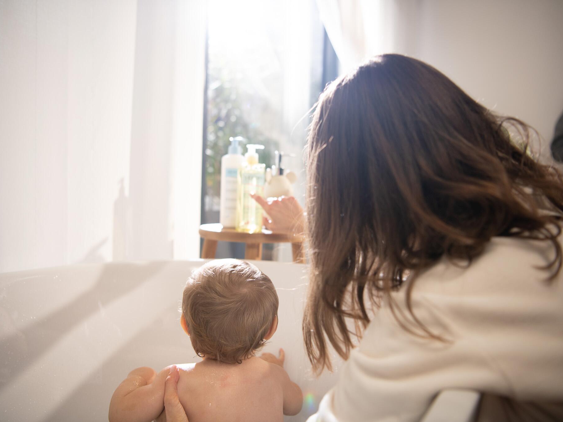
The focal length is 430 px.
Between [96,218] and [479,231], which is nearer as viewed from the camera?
[479,231]

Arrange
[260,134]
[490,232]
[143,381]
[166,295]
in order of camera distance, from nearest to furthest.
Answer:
[490,232] < [143,381] < [166,295] < [260,134]

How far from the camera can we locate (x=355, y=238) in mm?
573

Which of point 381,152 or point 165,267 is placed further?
point 165,267

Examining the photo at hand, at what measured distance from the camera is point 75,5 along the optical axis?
109 centimetres

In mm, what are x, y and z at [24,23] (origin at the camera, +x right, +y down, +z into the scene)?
(-574, -419, 950)

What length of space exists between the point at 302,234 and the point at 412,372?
0.65 m

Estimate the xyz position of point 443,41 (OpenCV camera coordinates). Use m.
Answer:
(0.87, -0.91, 2.35)

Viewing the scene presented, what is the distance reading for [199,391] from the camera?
71cm

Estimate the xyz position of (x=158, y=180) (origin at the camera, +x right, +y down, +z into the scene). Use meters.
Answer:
(-0.41, -0.10, 1.43)

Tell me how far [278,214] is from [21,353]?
74 cm

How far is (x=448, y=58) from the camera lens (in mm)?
2348

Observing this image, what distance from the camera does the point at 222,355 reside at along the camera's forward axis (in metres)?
0.73

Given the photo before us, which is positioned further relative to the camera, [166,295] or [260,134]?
[260,134]

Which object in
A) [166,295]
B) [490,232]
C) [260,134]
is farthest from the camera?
[260,134]

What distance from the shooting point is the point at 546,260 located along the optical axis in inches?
17.4

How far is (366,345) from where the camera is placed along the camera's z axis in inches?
18.4

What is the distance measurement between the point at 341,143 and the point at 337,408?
1.06 feet

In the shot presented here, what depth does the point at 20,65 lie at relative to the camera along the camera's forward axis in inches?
37.4

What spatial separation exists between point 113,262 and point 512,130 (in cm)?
170

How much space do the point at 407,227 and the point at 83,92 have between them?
3.23 ft

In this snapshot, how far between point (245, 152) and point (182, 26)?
2.85 feet

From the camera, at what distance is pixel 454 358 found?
1.33ft
